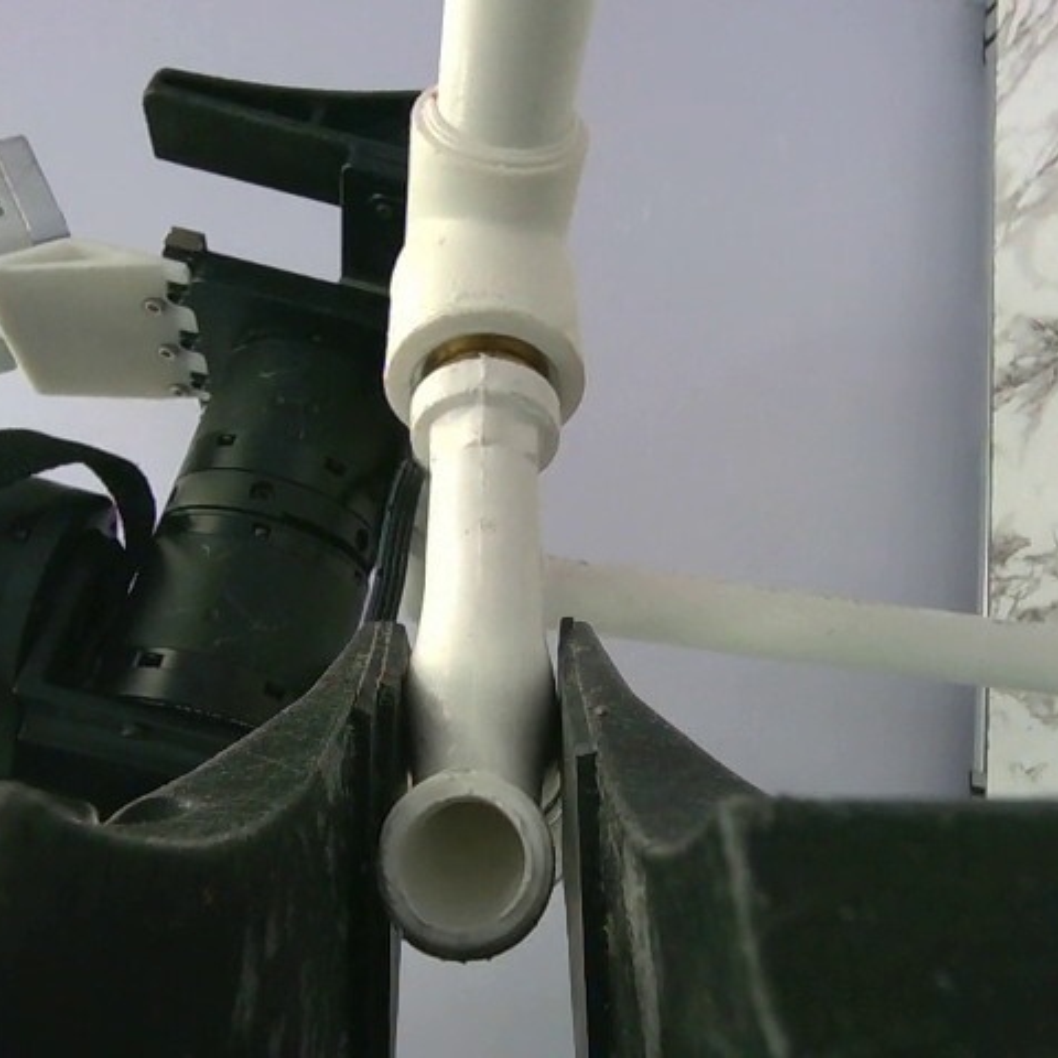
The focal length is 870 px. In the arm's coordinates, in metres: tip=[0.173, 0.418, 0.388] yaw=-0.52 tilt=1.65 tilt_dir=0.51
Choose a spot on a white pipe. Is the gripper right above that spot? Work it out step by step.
White pipe: pixel (466, 843)
Going straight down, the gripper lands: right of the picture
Gap right in the picture ~ -0.005 m
Gap up in the picture ~ -0.046 m
Picture right, in the arm's axes = (cos(yaw), sin(yaw)) = (cos(-0.52), sin(-0.52)) = (0.868, -0.497)
Picture up, in the arm's axes = (-sin(yaw), cos(yaw)) = (0.497, 0.868)
Move = gap right * picture right + gap up * picture up = -0.005 * (0.868, -0.497) + (-0.046) * (0.497, 0.868) = (-0.027, -0.037) m
Goal = tip + move = (0.173, 0.418) + (-0.027, -0.037) = (0.146, 0.381) m
Distance to move = sqrt((-0.027)**2 + (-0.037)**2) = 0.046 m
Lined up (within 0.02 m)? 0.046 >= 0.02, so no
